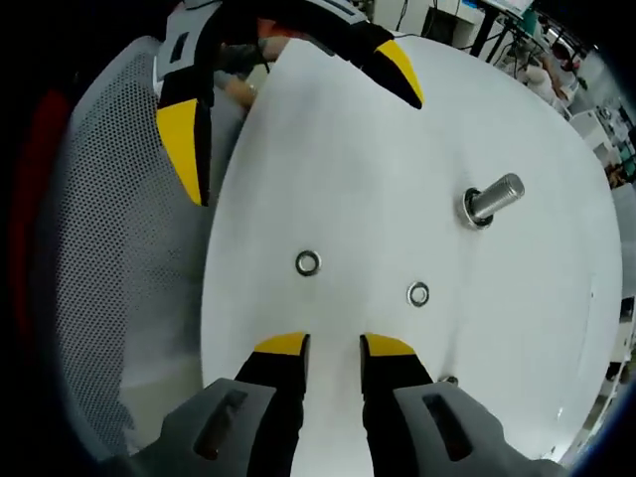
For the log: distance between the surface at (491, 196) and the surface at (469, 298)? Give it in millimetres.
Approx. 86 millimetres.

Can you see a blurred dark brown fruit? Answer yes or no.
No.

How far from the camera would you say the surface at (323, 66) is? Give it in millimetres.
Approx. 204 millimetres.

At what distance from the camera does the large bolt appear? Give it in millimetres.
Approx. 119 millimetres.

